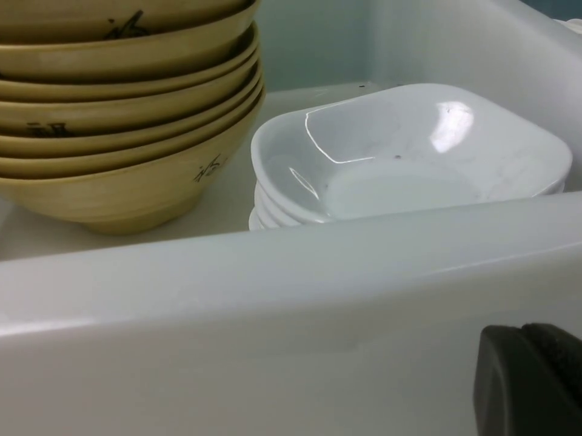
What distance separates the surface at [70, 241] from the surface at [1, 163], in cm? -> 9.7 centimeters
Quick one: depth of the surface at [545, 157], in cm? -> 22.0 centimeters
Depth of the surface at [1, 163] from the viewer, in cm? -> 30.5 centimeters
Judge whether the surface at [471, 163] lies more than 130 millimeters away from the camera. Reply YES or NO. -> YES
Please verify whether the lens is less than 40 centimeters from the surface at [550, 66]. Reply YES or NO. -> YES
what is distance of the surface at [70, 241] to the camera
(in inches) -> 15.3 inches
